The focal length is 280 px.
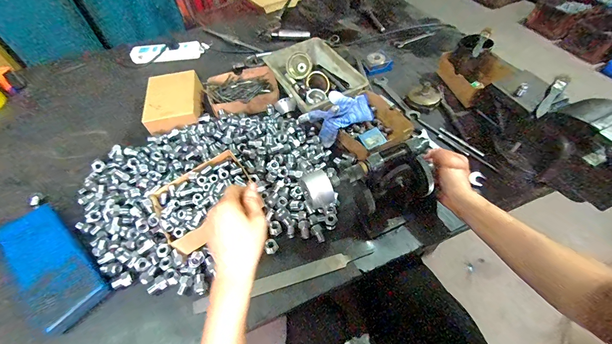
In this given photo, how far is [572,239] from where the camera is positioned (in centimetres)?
127.7

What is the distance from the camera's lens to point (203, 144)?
2.025 feet

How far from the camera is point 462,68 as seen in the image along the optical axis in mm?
734

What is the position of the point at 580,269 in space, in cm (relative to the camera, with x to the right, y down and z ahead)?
(35.8, 12.8, 36.9)

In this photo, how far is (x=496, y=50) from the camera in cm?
137.9

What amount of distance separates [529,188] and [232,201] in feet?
1.923

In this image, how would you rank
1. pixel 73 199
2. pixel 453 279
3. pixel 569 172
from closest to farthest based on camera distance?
pixel 569 172, pixel 73 199, pixel 453 279

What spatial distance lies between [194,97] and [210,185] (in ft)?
1.008

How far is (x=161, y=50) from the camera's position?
0.881 meters

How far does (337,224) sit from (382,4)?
84.4 centimetres

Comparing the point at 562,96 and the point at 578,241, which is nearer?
the point at 562,96

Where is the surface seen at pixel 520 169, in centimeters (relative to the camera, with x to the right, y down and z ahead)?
(43.2, -0.6, 57.0)

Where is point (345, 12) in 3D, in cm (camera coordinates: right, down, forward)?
(13.3, -54.1, 96.1)

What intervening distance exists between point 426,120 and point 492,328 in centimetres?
77.0

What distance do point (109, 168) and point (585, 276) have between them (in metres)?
0.834

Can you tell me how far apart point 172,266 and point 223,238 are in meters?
0.210

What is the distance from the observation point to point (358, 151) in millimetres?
597

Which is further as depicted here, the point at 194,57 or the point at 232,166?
the point at 194,57

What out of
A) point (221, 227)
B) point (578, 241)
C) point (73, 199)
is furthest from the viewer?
point (578, 241)

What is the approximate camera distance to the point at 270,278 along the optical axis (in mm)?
476

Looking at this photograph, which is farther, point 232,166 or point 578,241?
point 578,241

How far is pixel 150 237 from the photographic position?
0.491m

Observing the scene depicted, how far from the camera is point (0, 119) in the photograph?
28.80 inches
